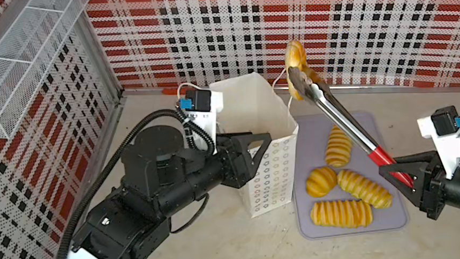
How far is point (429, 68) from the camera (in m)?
1.225
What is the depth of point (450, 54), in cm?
119.1
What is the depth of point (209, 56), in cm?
119.2
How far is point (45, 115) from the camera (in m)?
0.921
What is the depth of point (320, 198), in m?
0.967
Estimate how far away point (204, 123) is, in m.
0.559
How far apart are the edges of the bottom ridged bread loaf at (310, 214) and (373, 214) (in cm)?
14.9
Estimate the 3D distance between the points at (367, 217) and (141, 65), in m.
0.806
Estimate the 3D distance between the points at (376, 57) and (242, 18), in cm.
42.6
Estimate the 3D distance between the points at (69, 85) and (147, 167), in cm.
74.2
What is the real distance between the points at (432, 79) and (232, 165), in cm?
91.1
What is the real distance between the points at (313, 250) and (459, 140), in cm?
49.4
